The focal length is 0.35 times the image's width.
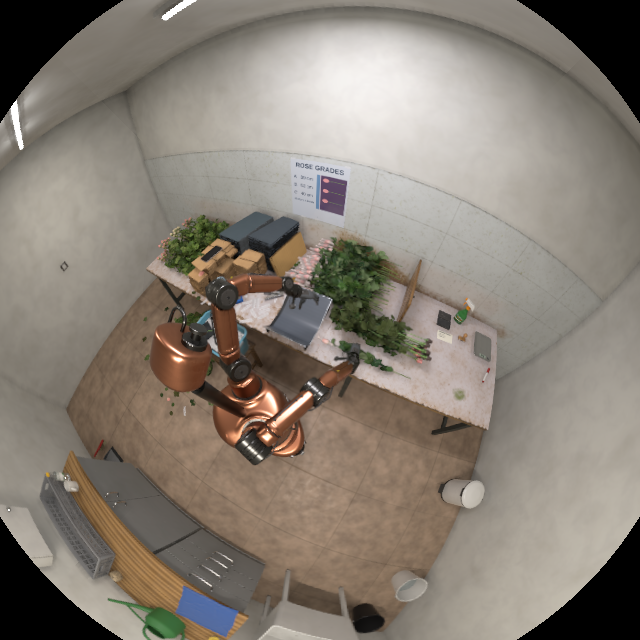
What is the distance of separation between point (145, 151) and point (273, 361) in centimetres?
288.0

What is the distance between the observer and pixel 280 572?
40.57 inches

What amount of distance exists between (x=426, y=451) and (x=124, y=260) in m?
4.023

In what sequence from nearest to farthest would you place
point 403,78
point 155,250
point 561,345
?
point 403,78, point 561,345, point 155,250

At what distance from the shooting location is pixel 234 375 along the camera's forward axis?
0.842 metres

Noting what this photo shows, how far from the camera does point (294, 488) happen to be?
151.0 centimetres

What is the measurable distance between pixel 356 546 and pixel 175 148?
3949mm

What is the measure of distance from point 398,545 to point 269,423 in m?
1.874

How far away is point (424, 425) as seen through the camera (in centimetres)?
181.1

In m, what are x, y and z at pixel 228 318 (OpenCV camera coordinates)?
(-0.322, -0.005, 0.752)

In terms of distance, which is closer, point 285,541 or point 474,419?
point 474,419

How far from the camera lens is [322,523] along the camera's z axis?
133.9 centimetres

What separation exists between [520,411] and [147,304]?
437.5cm

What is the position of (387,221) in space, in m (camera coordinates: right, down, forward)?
(0.433, -0.632, 1.314)

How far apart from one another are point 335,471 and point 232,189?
8.380 ft

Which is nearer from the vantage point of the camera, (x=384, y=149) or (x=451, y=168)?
(x=451, y=168)

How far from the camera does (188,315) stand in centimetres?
234.3

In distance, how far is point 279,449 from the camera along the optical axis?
128.1cm

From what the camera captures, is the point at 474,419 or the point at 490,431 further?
the point at 490,431

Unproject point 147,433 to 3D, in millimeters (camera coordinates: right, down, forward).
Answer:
(-1742, 1146, 1614)

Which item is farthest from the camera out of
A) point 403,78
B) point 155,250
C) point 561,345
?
point 155,250

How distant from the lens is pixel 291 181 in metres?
1.369

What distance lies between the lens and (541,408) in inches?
42.23
